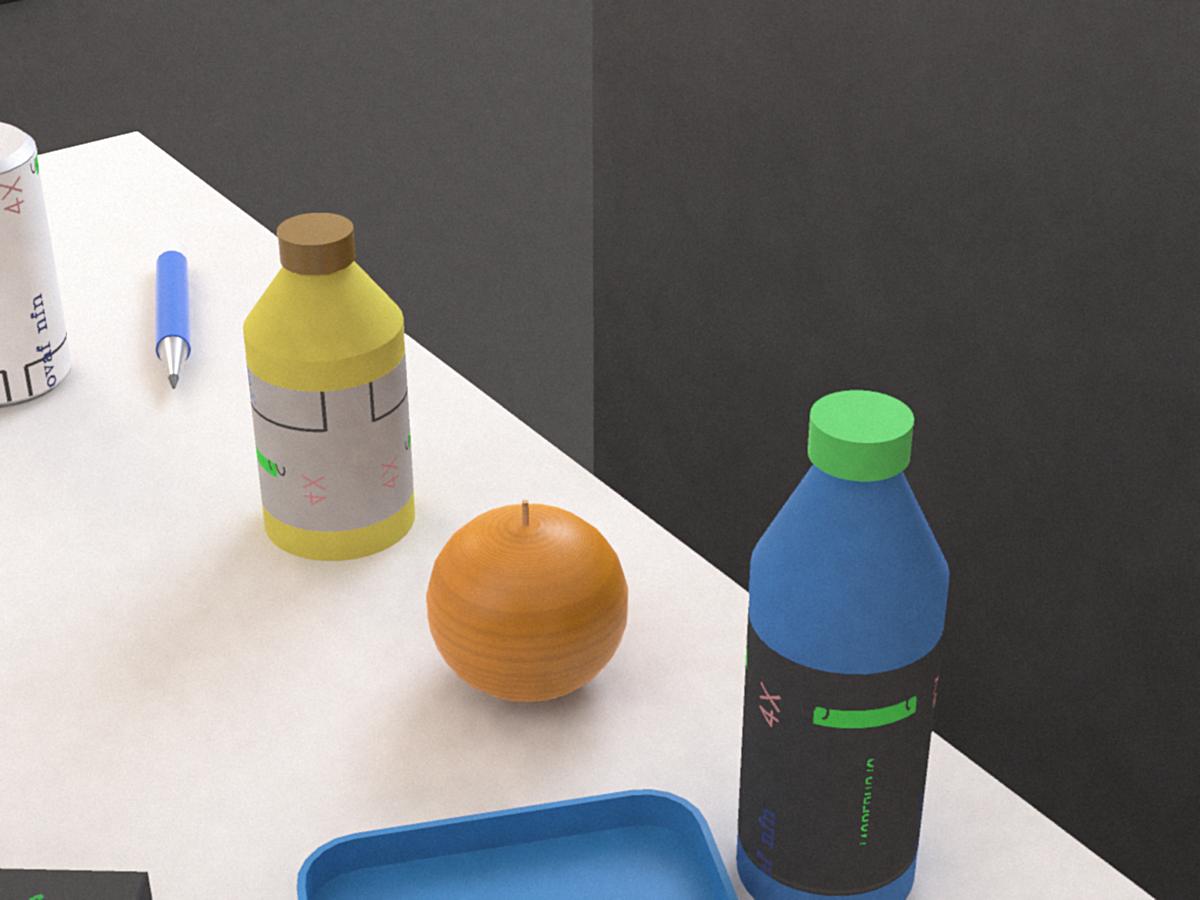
[INFO] depth to the bottle at (329, 399): 77 centimetres
[INFO] the marker at (172, 308) depth value: 97 centimetres
[INFO] dist the bottle at (329, 399) to pixel (571, 800): 20 centimetres
[INFO] distance pixel (540, 58) to pixel (320, 86): 35 centimetres
